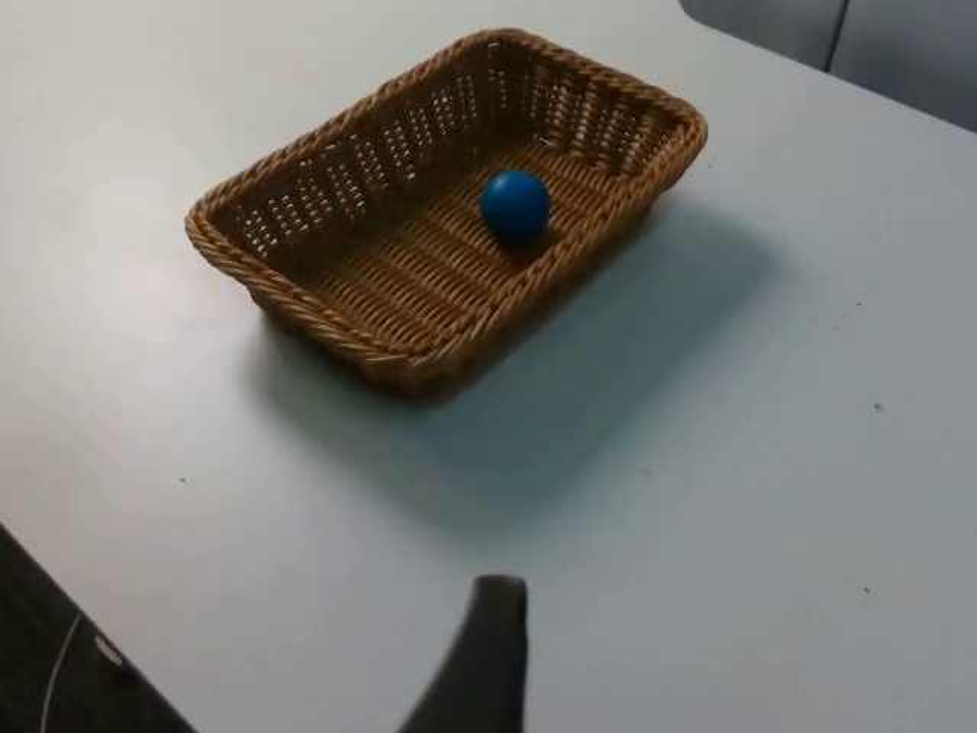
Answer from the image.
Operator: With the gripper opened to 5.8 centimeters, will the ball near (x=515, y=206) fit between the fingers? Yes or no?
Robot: yes
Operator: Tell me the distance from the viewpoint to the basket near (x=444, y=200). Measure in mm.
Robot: 631 millimeters
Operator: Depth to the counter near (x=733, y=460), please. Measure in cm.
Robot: 50.3 centimeters
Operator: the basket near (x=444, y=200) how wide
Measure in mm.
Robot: 182 millimeters
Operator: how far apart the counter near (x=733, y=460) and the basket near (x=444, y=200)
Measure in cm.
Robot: 26.5 centimeters
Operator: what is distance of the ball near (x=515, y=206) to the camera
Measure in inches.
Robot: 22.6 inches
